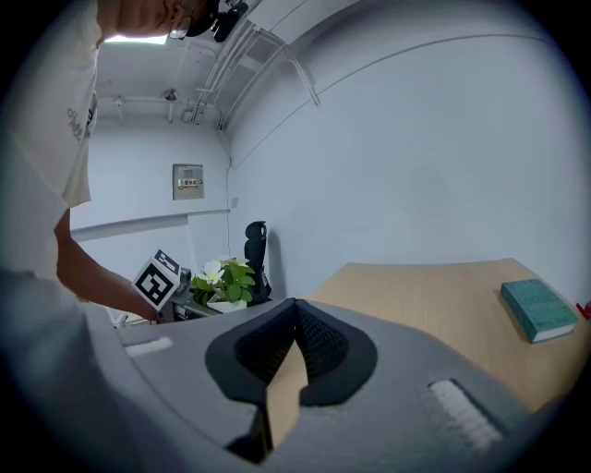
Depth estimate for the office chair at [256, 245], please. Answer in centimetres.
About 124.4 centimetres
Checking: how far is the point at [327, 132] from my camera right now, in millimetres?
About 886 millimetres
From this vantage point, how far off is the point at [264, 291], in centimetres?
About 132.5 centimetres
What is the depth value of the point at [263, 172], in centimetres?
About 145.9 centimetres
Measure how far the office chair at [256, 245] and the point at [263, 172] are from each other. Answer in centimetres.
About 81.5 centimetres
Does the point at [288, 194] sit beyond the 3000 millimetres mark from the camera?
No
